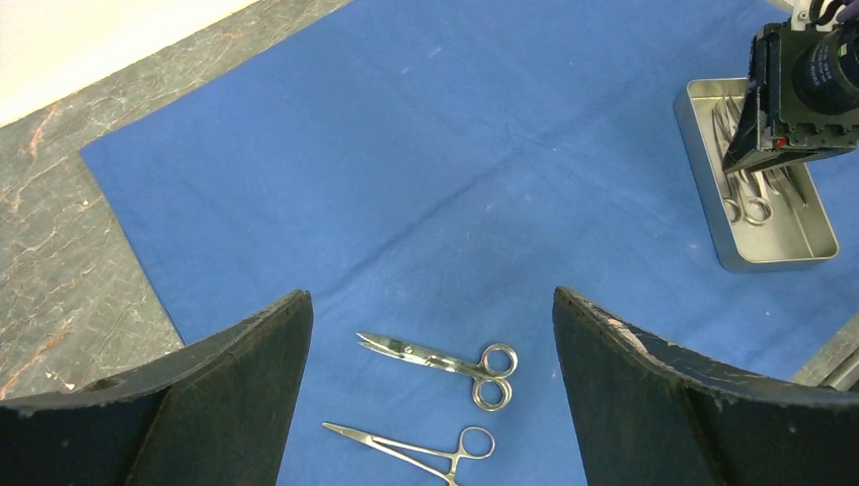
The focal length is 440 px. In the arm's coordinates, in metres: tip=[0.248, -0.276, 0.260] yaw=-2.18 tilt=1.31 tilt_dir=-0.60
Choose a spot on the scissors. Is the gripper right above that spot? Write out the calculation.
Scissors: pixel (383, 344)
Spot straight below the gripper: (442, 383)
Offset right in the picture ≈ -0.051 m
Offset up in the picture ≈ 0.031 m
Picture right, in the arm's axes = (cos(yaw), sin(yaw)) = (cos(-2.18), sin(-2.18)) = (-0.572, -0.820)
Picture up, in the arm's axes = (-sin(yaw), cos(yaw)) = (0.820, -0.572)
Move = offset right × picture right + offset up × picture up = -0.051 × (-0.572, -0.820) + 0.031 × (0.820, -0.572) = (0.055, 0.024) m
Target = tip + move = (0.248, -0.276) + (0.055, 0.024) = (0.303, -0.252) m
Distance to move = √(0.055² + 0.024²) = 0.060 m
Lined up (within 0.02 m)? 0.060 ≥ 0.02, so no
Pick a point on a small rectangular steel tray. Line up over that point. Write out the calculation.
Small rectangular steel tray: pixel (791, 243)
Spot straight below the gripper: (442, 383)
Offset right in the picture ≈ 0.326 m
Offset up in the picture ≈ 0.120 m
Picture right, in the arm's axes = (cos(yaw), sin(yaw)) = (cos(-2.18), sin(-2.18)) = (-0.572, -0.820)
Picture up, in the arm's axes = (-sin(yaw), cos(yaw)) = (0.820, -0.572)
Move = offset right × picture right + offset up × picture up = 0.326 × (-0.572, -0.820) + 0.120 × (0.820, -0.572) = (-0.088, -0.336) m
Target = tip + move = (0.248, -0.276) + (-0.088, -0.336) = (0.160, -0.612) m
Distance to move = √((-0.088)² + (-0.336)²) = 0.347 m
Already lined up (within 0.02 m)? 0.347 ≥ 0.02, so no
